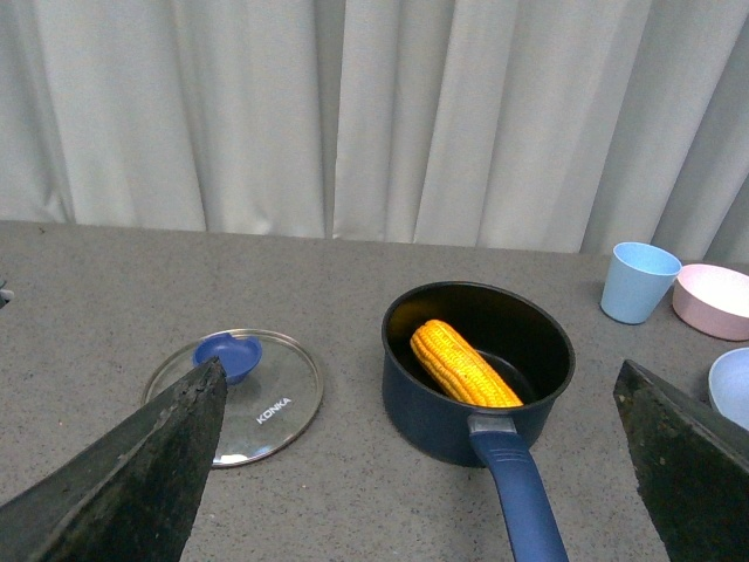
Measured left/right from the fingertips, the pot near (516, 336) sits 0.139 m right.
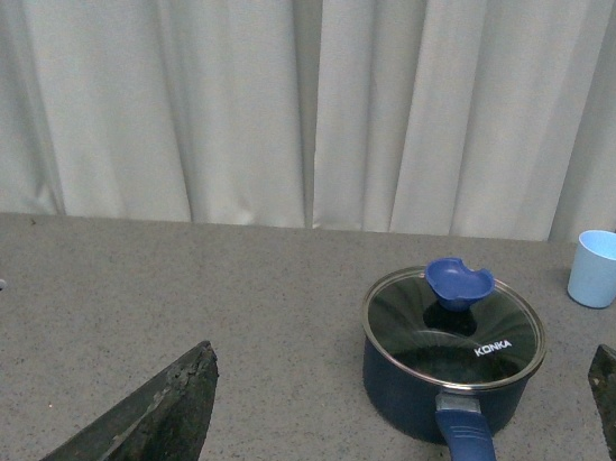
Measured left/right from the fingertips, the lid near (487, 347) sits 0.106 m right.
